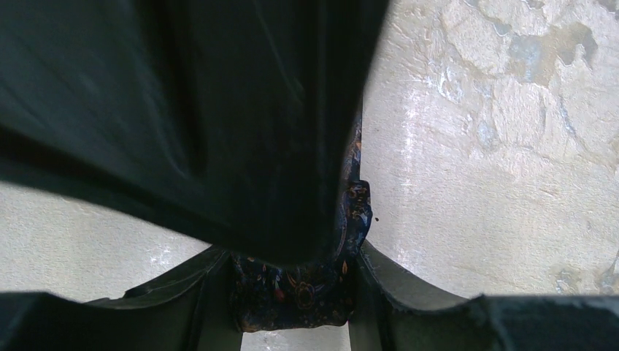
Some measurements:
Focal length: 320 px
I need to know: is the surface at column 231, row 258 over 6cm from the camera?
Yes
Along the viewing direction, how far away is the surface at column 487, row 181 (cm)?
Around 16.3cm.
What distance is the surface at column 501, row 267 from the camera at (cm)?
Roughly 16.5cm.
distance from camera to the surface at column 98, row 245 (cm)?
Maybe 15.3cm.
Distance of the surface at column 501, row 267 relative to the surface at column 118, row 270 (cm)?
Around 19.5cm.
